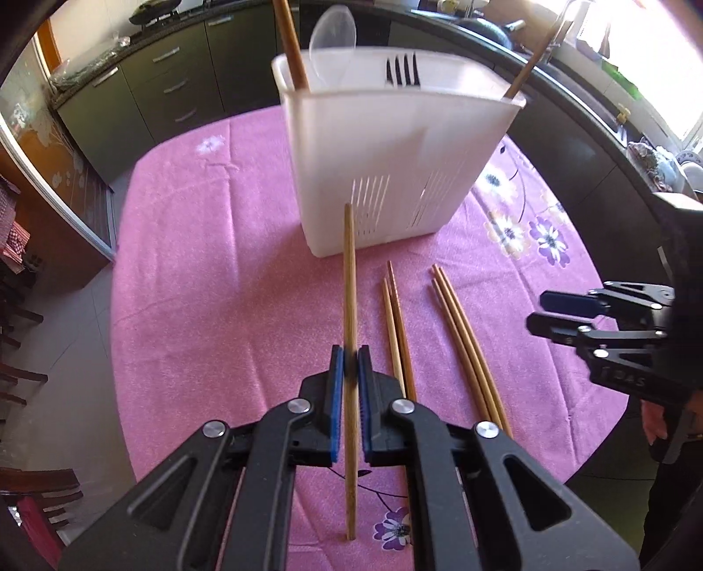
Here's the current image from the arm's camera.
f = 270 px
Depth to the white utensil holder seen at (386,176), please. (in millimetres) Answer in JSON.
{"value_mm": 153}
What's the depth to the black fork seen at (399,76) in millimetres? Answer in JSON.
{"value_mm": 136}
Is the point at (460,81) nearer the camera than the point at (174,90), or is it the reverse? Answer in JSON.
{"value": "point at (460,81)"}
Which is at a greater distance from the camera, the point at (426,74) or the point at (465,416)? Answer in JSON.
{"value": "point at (465,416)"}
The black fork seen at (399,76) from the white utensil holder seen at (386,176), distance in millimetres? Answer in JSON.
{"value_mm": 76}
Depth of the point at (255,318) from the viewer in millimetres? Answer in JSON.
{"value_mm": 212}
Let me know the depth of the point at (276,196). (in millimetres) Answer in JSON.
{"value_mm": 260}
How far into the scene is the point at (558,429), counting from the camera in millimetres? Answer in JSON.
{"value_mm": 184}
